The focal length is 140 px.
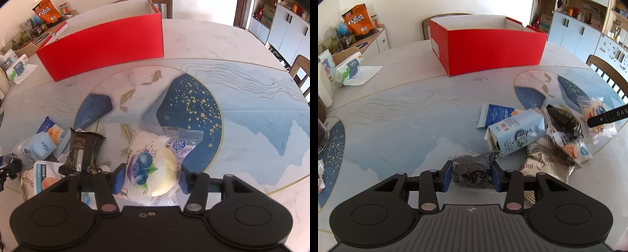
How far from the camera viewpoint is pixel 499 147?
0.171 m

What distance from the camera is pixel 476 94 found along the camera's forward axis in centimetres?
27.2

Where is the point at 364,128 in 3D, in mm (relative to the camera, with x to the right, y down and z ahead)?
(-194, -2, 213)

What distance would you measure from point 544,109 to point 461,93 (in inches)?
6.21

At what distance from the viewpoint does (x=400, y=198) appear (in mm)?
63

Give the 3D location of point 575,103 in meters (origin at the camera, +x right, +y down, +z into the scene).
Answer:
(0.252, -0.063, 0.279)

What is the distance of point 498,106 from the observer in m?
0.231

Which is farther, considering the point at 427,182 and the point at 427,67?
the point at 427,67

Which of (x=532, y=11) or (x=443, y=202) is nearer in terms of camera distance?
(x=443, y=202)

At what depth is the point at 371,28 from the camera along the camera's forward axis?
1.946 ft

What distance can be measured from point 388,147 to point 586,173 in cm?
31.7

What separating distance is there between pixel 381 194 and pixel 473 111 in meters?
0.200

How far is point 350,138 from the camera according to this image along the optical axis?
197mm

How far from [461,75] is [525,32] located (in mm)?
187

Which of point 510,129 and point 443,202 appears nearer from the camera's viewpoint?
point 443,202

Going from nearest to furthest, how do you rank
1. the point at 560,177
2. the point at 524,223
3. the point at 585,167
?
the point at 524,223 < the point at 560,177 < the point at 585,167

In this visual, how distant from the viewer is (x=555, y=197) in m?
0.060

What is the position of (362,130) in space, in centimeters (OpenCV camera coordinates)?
(-19.8, 0.3, 20.9)

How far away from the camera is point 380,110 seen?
0.239 meters

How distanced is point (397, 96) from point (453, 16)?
31.1 cm

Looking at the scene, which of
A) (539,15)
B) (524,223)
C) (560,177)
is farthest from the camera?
(539,15)

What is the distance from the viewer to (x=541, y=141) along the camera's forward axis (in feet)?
0.591

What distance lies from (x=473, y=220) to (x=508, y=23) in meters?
0.562
